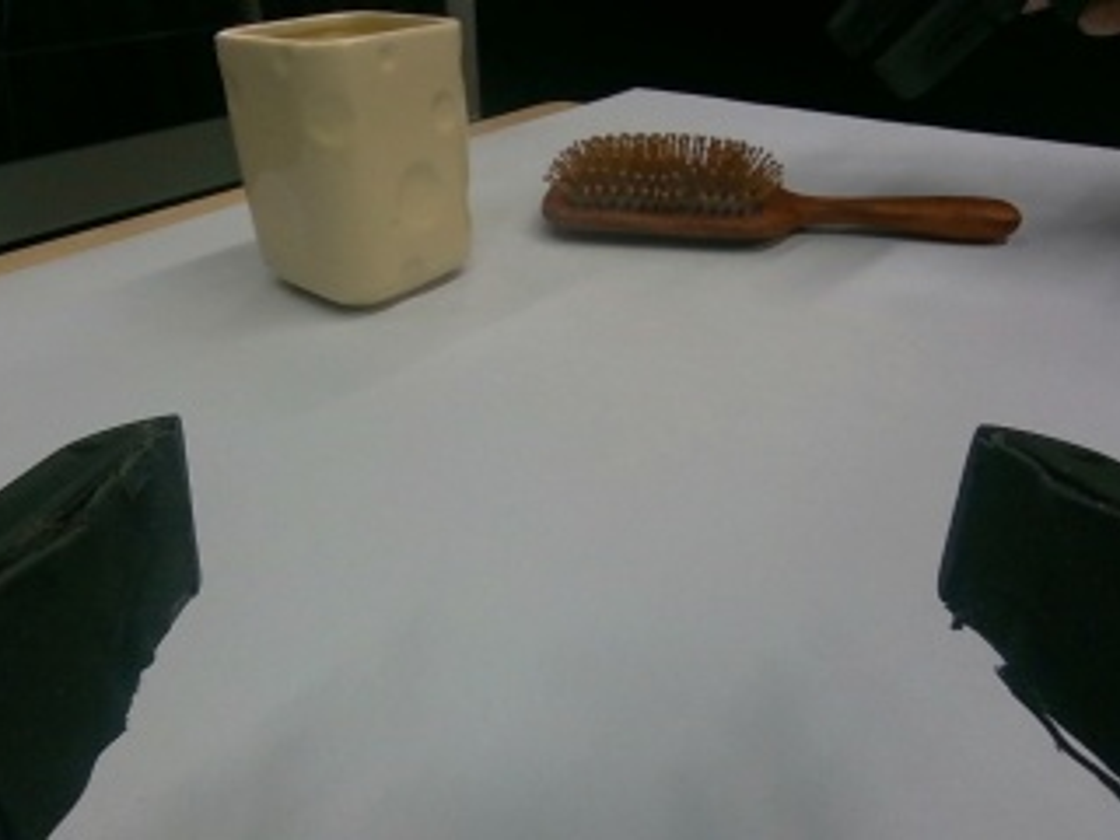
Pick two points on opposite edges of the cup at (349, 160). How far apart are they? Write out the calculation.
Physical size ≈ 10.2 cm
Edges: (238, 170), (468, 150)
Size in pixels = √((468 - 238)² + (170 - 150)²) = 231 px
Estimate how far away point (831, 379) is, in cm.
28.1
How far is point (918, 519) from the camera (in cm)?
21.7
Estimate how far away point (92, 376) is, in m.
0.304
